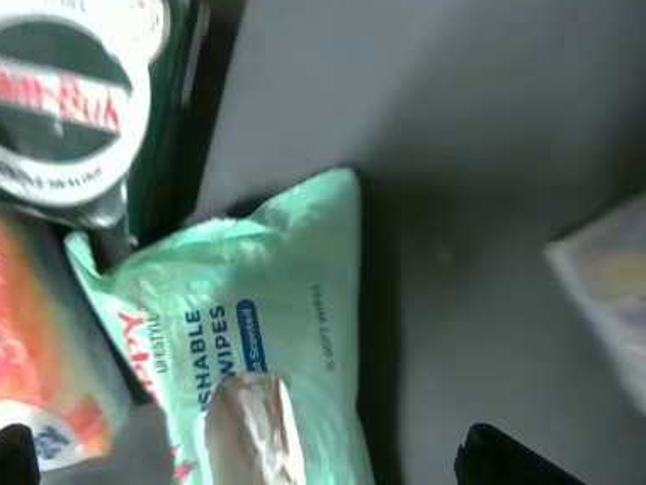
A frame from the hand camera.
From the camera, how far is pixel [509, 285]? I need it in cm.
15.9 cm.

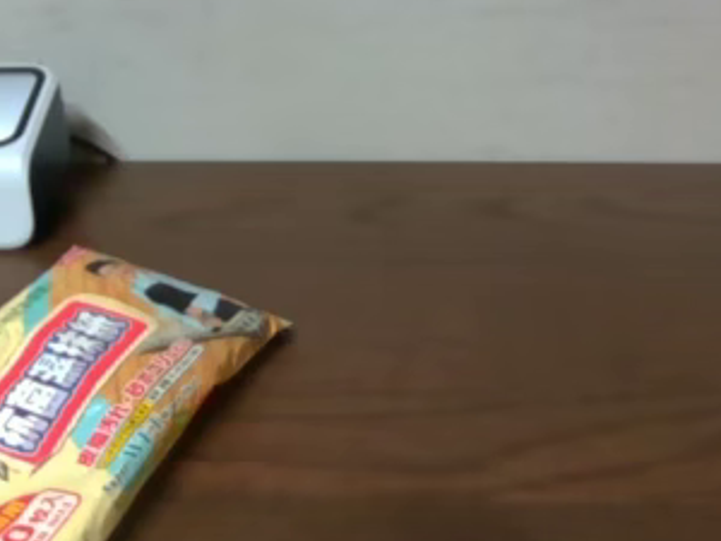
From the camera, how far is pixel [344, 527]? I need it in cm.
30.4 cm.

